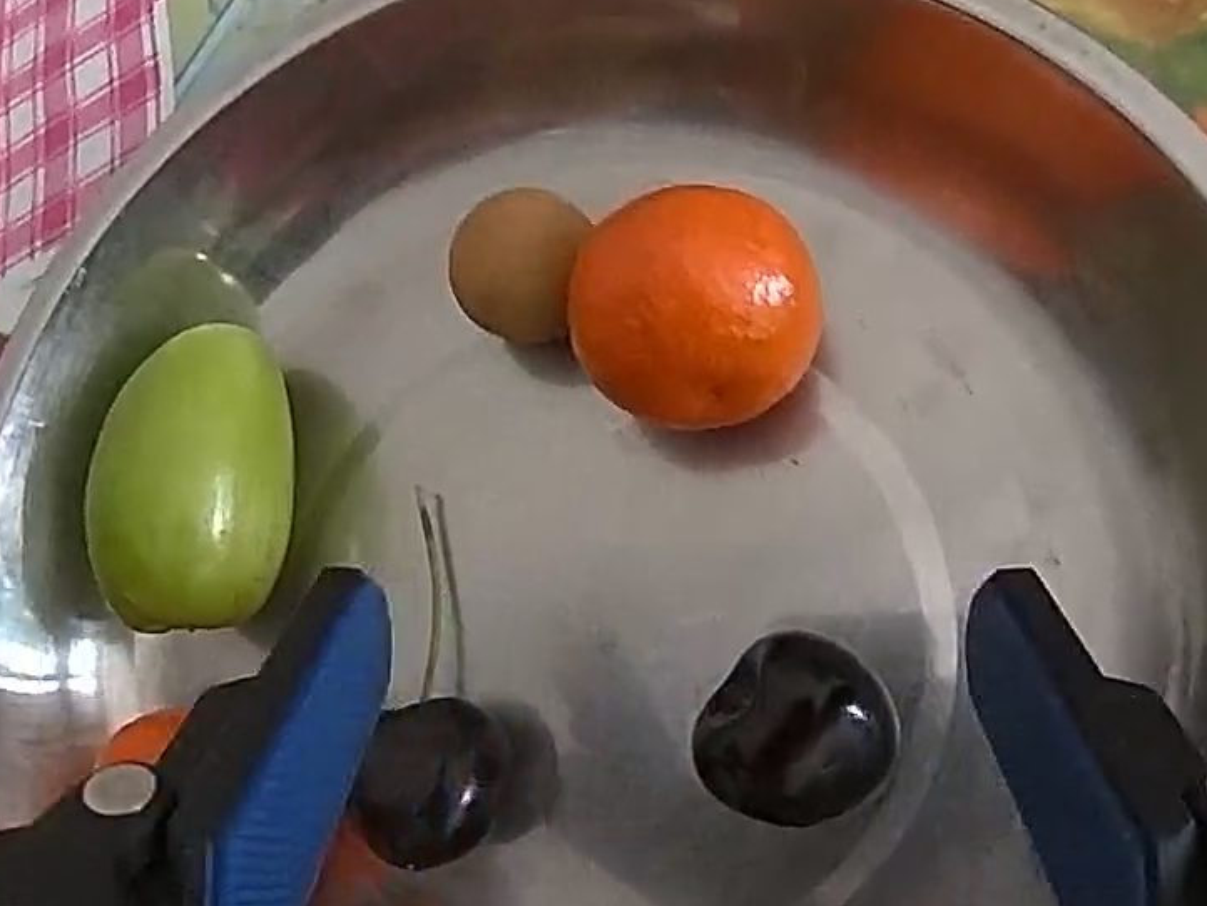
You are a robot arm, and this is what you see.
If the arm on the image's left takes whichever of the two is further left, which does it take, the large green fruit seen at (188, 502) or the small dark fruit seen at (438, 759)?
the large green fruit
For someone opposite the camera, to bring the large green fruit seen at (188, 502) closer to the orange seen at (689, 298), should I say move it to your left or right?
left
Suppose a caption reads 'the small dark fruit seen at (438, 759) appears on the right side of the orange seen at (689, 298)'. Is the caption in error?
yes
